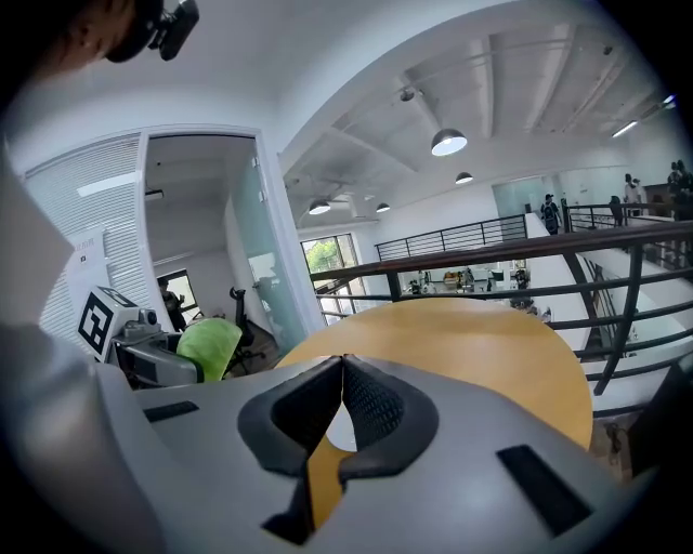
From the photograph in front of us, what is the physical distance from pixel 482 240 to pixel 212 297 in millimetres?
8506

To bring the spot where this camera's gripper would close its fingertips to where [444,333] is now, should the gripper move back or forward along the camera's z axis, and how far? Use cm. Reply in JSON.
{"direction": "forward", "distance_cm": 40.1}

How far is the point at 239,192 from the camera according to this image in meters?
1.74

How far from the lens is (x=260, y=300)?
2.07 metres

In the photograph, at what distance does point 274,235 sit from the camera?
137.6 cm

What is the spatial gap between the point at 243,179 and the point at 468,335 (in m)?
2.40

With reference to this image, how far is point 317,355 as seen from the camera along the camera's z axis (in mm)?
610

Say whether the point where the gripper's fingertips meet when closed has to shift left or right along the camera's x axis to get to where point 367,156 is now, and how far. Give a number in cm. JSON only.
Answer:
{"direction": "right", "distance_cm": 62.4}

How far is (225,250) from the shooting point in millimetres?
3008

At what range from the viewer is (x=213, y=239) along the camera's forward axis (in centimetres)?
282.8

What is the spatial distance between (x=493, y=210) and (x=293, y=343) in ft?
24.23

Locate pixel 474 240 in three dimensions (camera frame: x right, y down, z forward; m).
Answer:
(5.011, -1.174, 5.361)

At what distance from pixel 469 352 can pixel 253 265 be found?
7.225ft

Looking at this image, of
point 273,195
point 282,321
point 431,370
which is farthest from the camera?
point 282,321

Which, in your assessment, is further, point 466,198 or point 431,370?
point 466,198

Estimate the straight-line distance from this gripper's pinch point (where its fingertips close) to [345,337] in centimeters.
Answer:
64.9

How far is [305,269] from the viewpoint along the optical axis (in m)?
1.50

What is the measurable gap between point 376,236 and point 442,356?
25.378ft

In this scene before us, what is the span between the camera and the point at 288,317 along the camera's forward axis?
1.60m

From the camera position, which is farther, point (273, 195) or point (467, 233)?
point (467, 233)

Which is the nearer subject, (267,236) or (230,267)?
(267,236)

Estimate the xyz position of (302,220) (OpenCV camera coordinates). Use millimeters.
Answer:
(-1435, -1634, 5025)

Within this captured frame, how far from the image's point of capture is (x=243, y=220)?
184.5cm

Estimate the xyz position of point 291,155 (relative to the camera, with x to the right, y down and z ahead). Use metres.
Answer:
(-0.560, -1.173, 1.400)

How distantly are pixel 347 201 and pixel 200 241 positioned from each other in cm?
397.9

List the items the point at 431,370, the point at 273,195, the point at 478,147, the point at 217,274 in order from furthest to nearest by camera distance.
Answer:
1. the point at 478,147
2. the point at 217,274
3. the point at 273,195
4. the point at 431,370

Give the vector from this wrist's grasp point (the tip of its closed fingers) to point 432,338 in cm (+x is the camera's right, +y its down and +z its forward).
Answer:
(30.9, 18.6, 40.4)
